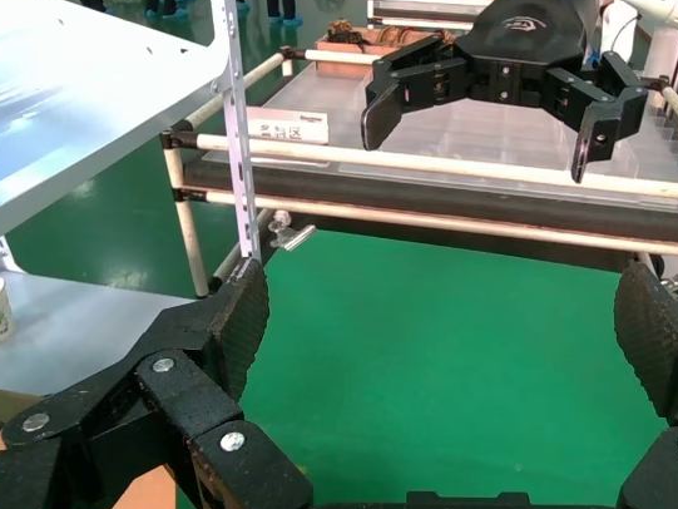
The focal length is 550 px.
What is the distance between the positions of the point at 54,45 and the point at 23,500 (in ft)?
2.143

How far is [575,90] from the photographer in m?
0.274

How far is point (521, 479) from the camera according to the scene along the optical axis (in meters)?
0.498

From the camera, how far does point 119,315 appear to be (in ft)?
3.045

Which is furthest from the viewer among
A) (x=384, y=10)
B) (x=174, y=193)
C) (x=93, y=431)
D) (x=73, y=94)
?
(x=384, y=10)

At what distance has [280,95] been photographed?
1364mm

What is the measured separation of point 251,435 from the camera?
0.091 m

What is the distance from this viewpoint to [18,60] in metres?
0.589

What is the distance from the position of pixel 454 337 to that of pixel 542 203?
43.5 cm

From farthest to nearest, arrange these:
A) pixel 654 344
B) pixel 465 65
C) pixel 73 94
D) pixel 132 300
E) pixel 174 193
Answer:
pixel 174 193
pixel 132 300
pixel 73 94
pixel 465 65
pixel 654 344

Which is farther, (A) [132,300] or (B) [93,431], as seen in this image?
(A) [132,300]

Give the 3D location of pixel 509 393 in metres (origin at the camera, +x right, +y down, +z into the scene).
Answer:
(0.189, 0.153, 0.584)

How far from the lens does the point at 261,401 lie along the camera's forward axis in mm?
591

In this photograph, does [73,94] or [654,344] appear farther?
[73,94]

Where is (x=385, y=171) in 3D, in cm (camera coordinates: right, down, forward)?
(9.5, -16.6, 108.2)

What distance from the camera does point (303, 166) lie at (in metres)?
1.119

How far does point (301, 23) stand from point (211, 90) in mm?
3898

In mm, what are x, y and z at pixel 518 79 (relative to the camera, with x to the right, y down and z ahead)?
(103, -100, 300)

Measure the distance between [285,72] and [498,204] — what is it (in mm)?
851

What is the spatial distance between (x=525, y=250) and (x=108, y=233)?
6.187ft

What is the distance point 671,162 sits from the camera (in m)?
1.052

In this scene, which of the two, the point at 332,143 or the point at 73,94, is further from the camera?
the point at 332,143

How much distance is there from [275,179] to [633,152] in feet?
2.482
